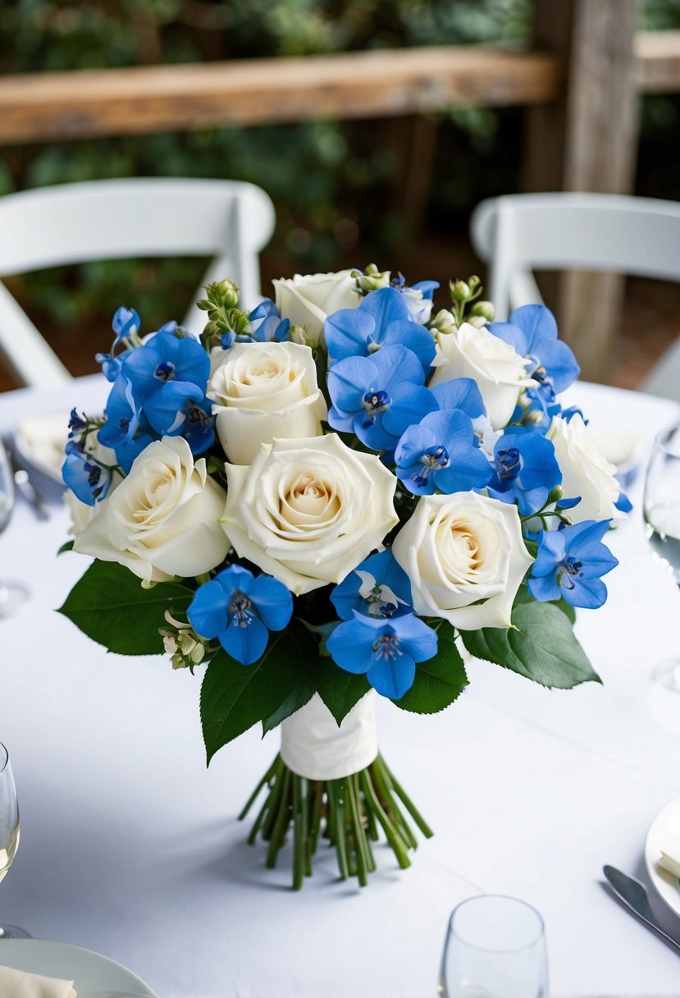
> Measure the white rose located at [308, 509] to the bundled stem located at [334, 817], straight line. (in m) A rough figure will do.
Approx. 0.24 m
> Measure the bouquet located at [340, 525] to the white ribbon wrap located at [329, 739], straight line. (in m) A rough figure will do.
Approx. 0.19 m
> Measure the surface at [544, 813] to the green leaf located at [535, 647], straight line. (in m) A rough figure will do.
Approx. 0.17 m
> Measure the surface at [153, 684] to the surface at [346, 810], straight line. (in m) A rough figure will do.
Approx. 0.22 m
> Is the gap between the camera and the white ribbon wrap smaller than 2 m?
Yes
